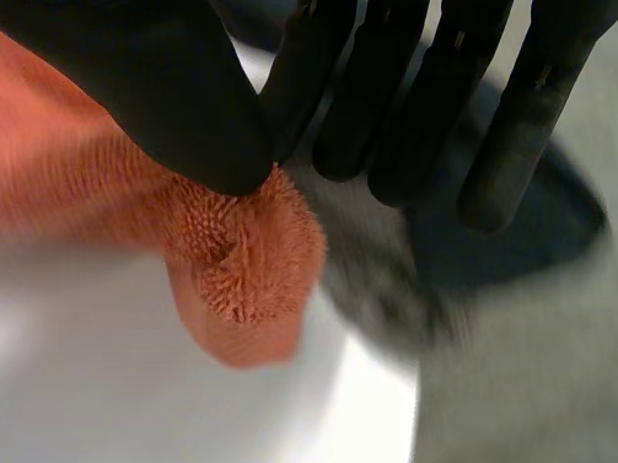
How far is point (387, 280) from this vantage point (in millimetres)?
260

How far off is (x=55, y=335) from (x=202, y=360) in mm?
57

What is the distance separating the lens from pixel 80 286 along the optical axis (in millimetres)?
196

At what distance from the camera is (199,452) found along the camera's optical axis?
0.186m

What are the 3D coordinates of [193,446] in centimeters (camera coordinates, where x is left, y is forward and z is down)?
(4.3, 18.6, 8.1)

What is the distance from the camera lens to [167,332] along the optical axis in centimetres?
20.6

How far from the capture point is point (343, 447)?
0.224 m

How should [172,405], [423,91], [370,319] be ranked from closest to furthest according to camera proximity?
[423,91] < [172,405] < [370,319]

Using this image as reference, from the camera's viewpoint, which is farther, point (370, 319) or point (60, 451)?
point (370, 319)

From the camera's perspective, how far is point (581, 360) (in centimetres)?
89.8

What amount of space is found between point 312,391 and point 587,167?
62.8 centimetres

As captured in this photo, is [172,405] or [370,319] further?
[370,319]

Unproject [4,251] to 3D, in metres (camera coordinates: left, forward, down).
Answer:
(0.112, 0.183, 0.007)

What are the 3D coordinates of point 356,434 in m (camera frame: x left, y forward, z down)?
(-0.023, 0.233, 0.097)

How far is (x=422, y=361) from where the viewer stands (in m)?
0.274

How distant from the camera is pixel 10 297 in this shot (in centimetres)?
17.8

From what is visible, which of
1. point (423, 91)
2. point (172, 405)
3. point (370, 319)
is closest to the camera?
point (423, 91)

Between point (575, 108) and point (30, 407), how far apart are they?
2.279 ft

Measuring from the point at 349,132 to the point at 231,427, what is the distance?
0.423 ft

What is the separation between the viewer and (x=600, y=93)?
0.613 meters

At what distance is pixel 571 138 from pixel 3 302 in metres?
0.702

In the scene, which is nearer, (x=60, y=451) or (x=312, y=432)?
(x=60, y=451)

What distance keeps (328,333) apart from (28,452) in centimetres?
14.1
